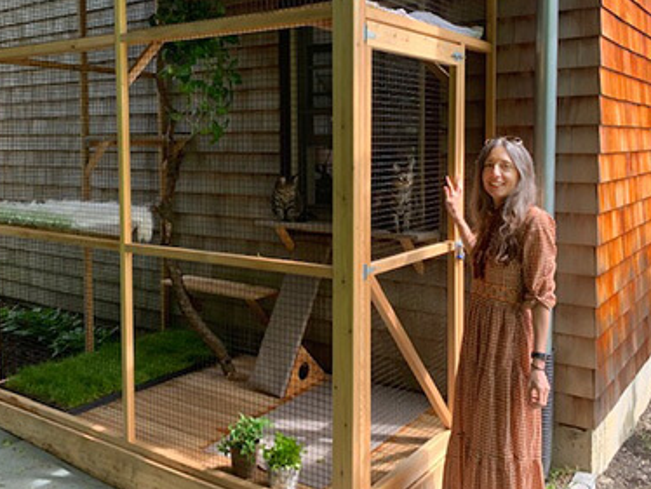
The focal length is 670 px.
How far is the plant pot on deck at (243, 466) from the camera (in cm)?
274.0
